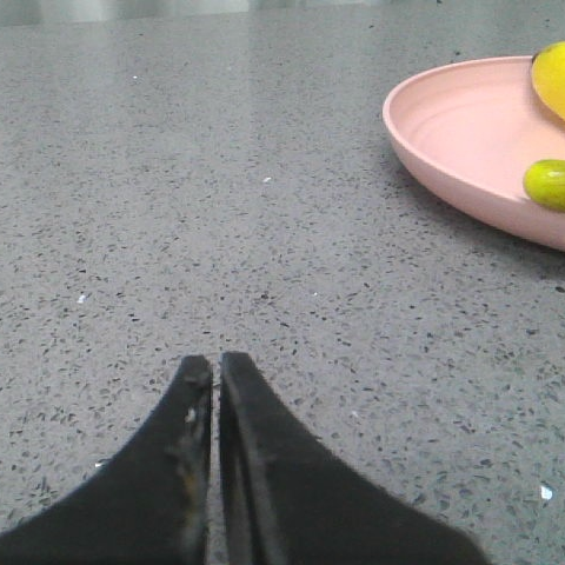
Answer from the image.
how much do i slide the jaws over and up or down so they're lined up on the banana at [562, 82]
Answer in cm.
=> 18.8 cm right, then 5.1 cm up
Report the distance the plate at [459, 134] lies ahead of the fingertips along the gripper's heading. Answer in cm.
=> 22.1 cm
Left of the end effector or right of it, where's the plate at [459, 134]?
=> right
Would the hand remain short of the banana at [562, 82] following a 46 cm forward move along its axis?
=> no
